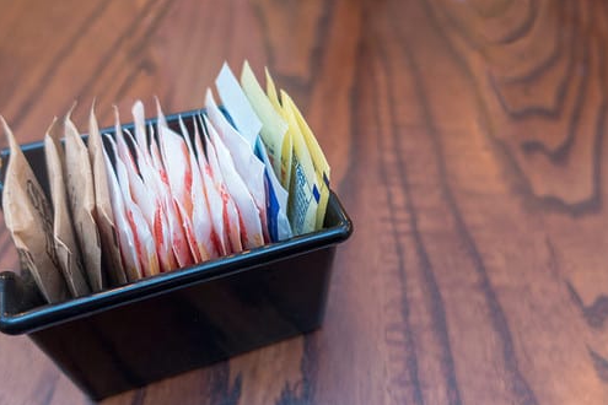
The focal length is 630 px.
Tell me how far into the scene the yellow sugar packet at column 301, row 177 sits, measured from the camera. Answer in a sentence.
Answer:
Along the camera's viewing axis, the yellow sugar packet at column 301, row 177 is 20.7 centimetres out.
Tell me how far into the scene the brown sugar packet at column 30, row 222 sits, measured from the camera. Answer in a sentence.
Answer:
Along the camera's viewing axis, the brown sugar packet at column 30, row 222 is 18.9 centimetres out.
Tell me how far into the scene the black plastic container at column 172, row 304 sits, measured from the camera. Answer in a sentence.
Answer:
Along the camera's viewing axis, the black plastic container at column 172, row 304 is 20.1 centimetres out.
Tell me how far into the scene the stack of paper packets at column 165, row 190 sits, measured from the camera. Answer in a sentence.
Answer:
Along the camera's viewing axis, the stack of paper packets at column 165, row 190 is 20.7 centimetres out.
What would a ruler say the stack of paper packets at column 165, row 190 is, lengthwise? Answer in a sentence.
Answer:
Measured end to end, the stack of paper packets at column 165, row 190 is approximately 10.5 centimetres.
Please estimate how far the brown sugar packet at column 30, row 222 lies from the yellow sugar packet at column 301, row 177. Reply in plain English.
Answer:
Straight-line distance, the brown sugar packet at column 30, row 222 to the yellow sugar packet at column 301, row 177: 8.5 centimetres.
